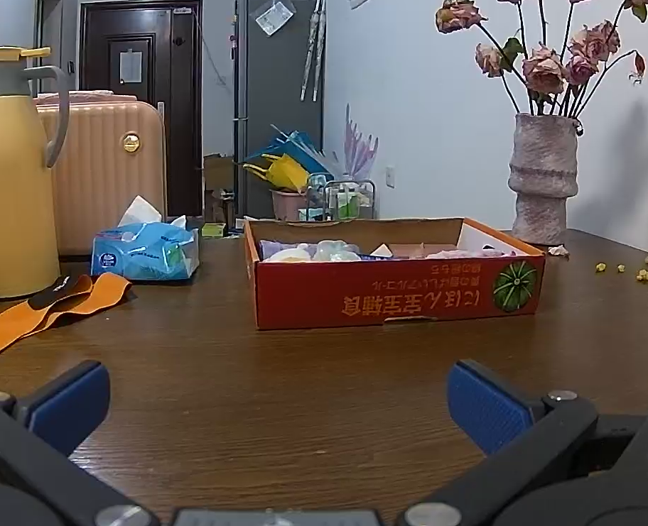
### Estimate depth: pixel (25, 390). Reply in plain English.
From the lens, pixel (25, 390) is about 37.1 centimetres away.

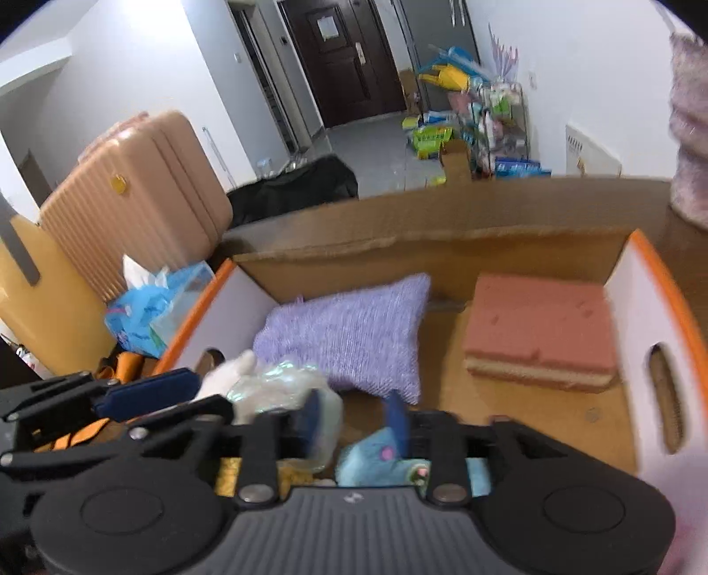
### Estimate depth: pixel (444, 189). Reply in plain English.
From the lens, pixel (444, 189) is about 39.4 centimetres away.

